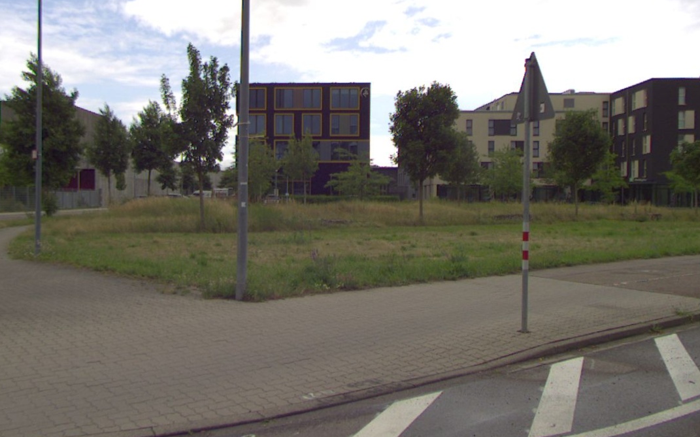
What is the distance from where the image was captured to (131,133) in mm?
56427

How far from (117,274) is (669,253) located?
1356 cm

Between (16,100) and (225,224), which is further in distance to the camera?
(16,100)

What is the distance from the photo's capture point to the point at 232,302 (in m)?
8.61

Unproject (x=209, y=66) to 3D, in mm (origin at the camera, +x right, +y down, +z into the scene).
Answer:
(-5289, -5470, 23821)

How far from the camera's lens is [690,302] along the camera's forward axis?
30.0 ft

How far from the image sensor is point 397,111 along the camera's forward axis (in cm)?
3336

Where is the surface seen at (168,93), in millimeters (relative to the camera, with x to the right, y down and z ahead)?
(-6932, -4590, 24111)

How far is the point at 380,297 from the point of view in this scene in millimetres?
9367

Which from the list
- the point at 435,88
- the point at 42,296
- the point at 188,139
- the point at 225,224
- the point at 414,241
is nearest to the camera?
the point at 42,296

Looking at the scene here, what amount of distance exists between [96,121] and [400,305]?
4328 cm

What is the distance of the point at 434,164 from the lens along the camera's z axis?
33.7 m

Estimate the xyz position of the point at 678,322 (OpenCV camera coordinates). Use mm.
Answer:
(3978, 1214, 8442)

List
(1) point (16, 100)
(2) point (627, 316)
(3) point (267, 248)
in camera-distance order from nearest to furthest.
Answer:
(2) point (627, 316) → (3) point (267, 248) → (1) point (16, 100)

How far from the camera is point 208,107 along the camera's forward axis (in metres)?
23.8

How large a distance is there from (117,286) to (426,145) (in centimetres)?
2404

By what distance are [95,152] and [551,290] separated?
42558mm

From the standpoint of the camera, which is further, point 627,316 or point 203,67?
point 203,67

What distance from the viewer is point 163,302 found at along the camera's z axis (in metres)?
8.40

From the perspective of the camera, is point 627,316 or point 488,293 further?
point 488,293

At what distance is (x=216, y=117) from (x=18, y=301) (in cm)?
1687

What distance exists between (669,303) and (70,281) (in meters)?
9.08

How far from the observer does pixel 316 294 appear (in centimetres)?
936
